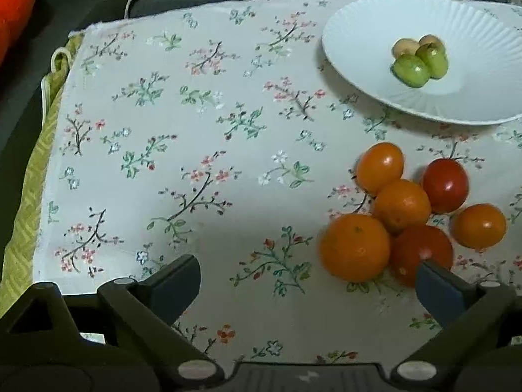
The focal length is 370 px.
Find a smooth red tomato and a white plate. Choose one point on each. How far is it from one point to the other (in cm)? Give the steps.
Smooth red tomato: at (445, 182), depth ≈ 23.7 cm
White plate: at (492, 82), depth ≈ 31.7 cm
Gap in the image plane ≈ 12.6 cm
Depth gap = 31.7 − 23.7 = 8.0 cm
Distance = √(gap in the image plane² + depth gap²) = √(12.6² + 8.0²) = 14.9 cm
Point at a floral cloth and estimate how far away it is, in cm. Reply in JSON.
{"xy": [212, 134], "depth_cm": 29.8}
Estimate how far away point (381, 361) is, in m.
0.194
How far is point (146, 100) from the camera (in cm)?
32.1
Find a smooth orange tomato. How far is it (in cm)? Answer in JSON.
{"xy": [481, 225], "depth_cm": 22.5}
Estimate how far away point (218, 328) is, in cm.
20.5
